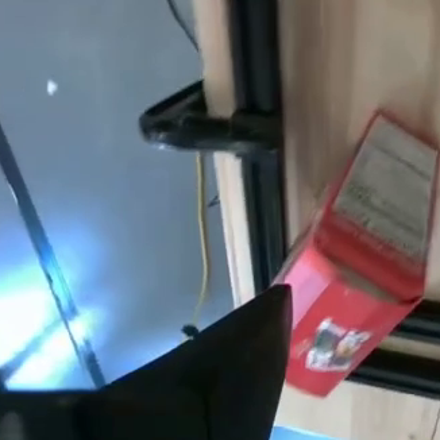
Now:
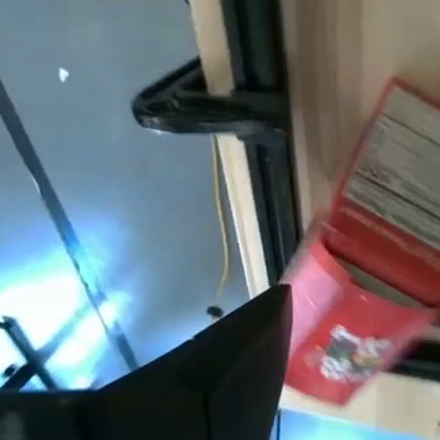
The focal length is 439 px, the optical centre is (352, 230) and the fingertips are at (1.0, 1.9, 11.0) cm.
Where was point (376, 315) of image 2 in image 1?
[358, 308]
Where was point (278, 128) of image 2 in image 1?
[274, 149]
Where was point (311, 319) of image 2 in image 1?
[303, 313]
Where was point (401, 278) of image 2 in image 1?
[380, 277]
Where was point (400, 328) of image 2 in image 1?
[378, 322]
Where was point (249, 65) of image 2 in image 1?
[249, 91]
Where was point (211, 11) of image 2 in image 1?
[219, 40]
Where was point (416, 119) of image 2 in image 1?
[397, 147]
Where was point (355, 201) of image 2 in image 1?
[342, 212]
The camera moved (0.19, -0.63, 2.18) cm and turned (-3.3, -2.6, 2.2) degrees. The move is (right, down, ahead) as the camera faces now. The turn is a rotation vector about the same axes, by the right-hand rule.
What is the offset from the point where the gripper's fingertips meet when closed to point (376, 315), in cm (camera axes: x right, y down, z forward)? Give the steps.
In image 1: (358, 308)
Lens distortion: small
Corrected for the turn = (358, 308) rotated by (3.3, 2.6, -2.2) degrees = (380, 282)
Disparity in y = 282 - 315 = -33 px
Pixels from centre = 282 - 230 = 52 px
Depth = (focal length × move down - pixels from centre × move ahead) / disparity = (439 × (-0.63) - 52 × 2.18) / (-33) = (-276.57 - 113.36) / (-33) = -389.93 / (-33) = 11.8 cm
Right of the camera = (x - centre x) × depth / focal length = (376 - 352) × 11.8 / 439 = 0.6 cm
Down from the camera = (y - centre y) × depth / focal length = (315 - 230) × 11.8 / 439 = 2.3 cm
Offset = (right, down, depth) - fingertips = (0.6, 2.3, 11.8) - (1.0, 1.9, 11.0) = (-0.4, 0.4, 0.8) cm
Between the fingers? maybe
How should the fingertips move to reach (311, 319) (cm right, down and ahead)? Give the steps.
In image 1: (303, 313)
Lens distortion: small
Corrected for the turn = (303, 313) rotated by (3.3, 2.6, -2.2) degrees = (326, 288)
Disparity in y = 288 - 319 = -31 px
Pixels from centre = 288 - 230 = 58 px
Depth = (focal length × move down - pixels from centre × move ahead) / disparity = (439 × (-0.63) - 58 × 2.18) / (-31) = (-276.57 - 126.44) / (-31) = -403.01 / (-31) = 13.0 cm
Right of the camera = (x - centre x) × depth / focal length = (311 - 352) × 13.0 / 439 = -1.2 cm
Down from the camera = (y - centre y) × depth / focal length = (319 - 230) × 13.0 / 439 = 2.6 cm
Offset = (right, down, depth) - fingertips = (-1.2, 2.6, 13.0) - (1.0, 1.9, 11.0) = (-2.2, 0.7, 2.0) cm
Between the fingers? no
